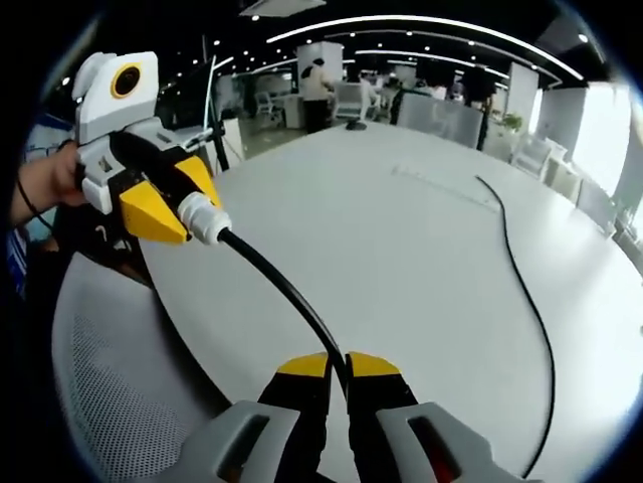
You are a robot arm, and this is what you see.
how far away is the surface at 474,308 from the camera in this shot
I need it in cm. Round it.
Maybe 23 cm.
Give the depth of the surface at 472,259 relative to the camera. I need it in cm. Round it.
The depth is 30 cm.
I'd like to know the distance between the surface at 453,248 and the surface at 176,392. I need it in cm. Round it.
About 45 cm, straight-line.
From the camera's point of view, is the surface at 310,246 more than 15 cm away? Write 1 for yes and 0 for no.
1
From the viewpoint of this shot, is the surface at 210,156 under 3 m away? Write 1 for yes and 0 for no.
1
